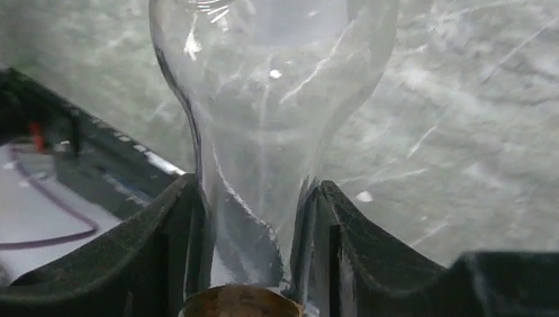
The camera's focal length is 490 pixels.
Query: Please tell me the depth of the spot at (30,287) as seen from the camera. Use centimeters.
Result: Somewhere near 6.6 centimeters.
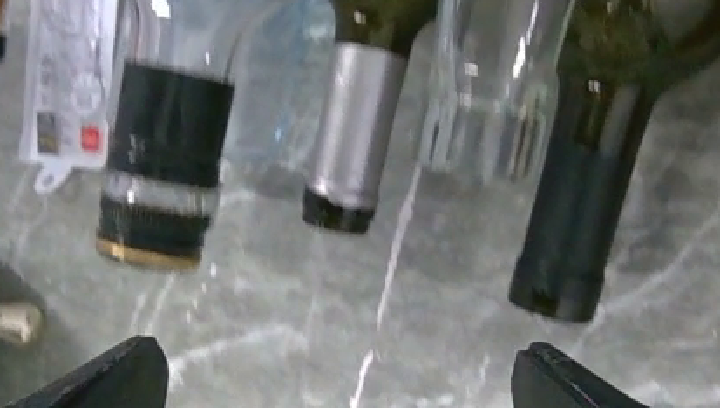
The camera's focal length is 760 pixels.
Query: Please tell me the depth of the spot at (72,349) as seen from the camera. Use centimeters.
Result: Somewhere near 44.8 centimeters.
